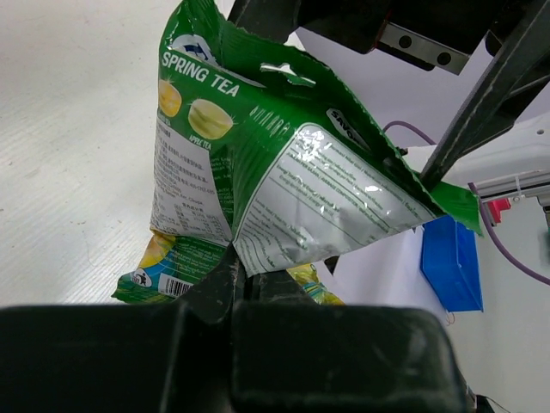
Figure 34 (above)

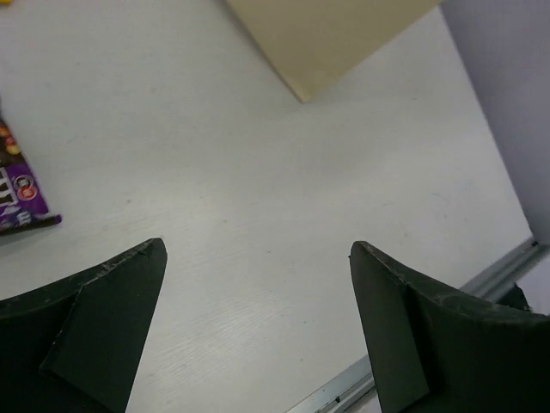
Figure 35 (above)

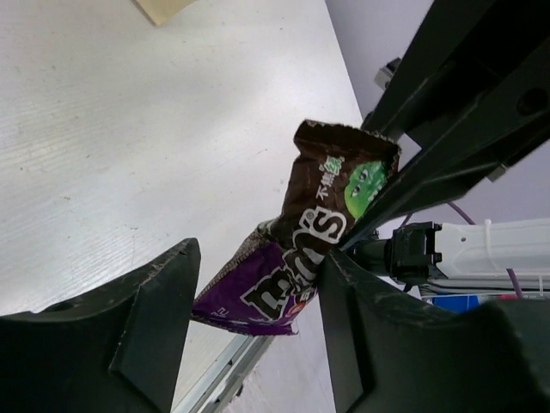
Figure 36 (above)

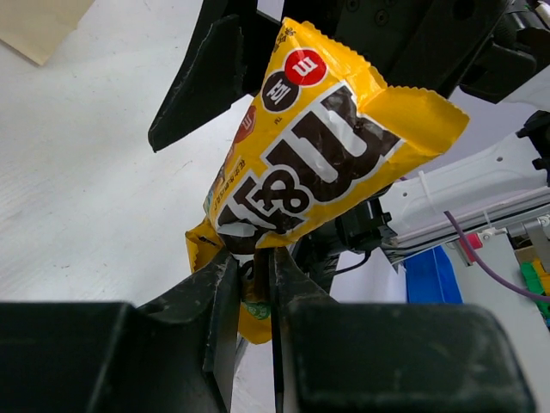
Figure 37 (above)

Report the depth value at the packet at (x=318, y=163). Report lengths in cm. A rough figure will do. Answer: 10 centimeters
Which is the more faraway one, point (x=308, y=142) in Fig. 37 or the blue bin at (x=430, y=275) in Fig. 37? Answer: the blue bin at (x=430, y=275) in Fig. 37
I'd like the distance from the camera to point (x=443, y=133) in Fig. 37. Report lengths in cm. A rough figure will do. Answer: 9 centimeters
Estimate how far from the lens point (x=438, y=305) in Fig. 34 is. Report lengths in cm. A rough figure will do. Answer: 91 centimeters
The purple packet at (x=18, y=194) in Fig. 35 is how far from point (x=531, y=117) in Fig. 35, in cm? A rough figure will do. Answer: 79 centimeters
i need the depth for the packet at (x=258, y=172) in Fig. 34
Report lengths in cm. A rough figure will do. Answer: 10 centimeters
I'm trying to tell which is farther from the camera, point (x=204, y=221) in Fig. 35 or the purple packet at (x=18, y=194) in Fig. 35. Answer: point (x=204, y=221) in Fig. 35
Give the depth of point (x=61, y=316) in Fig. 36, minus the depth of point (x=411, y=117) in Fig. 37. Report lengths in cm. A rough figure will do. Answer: -3 centimeters
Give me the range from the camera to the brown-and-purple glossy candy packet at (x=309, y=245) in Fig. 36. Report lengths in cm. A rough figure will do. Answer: 13 centimeters
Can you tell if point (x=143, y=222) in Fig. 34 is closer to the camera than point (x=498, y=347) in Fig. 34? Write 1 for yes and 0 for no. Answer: 1
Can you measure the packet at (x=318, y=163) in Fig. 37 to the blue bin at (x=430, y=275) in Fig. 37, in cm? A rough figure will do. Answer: 90 centimeters
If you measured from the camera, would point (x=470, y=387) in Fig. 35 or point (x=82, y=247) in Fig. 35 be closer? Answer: point (x=470, y=387) in Fig. 35
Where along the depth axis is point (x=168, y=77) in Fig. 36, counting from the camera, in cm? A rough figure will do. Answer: 33 centimeters
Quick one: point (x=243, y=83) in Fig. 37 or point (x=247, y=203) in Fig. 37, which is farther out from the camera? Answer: point (x=243, y=83) in Fig. 37
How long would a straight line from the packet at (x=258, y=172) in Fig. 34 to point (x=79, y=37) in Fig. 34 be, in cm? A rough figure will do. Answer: 33 centimeters
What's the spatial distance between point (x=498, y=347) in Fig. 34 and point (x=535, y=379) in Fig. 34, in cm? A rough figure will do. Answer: 14 centimeters
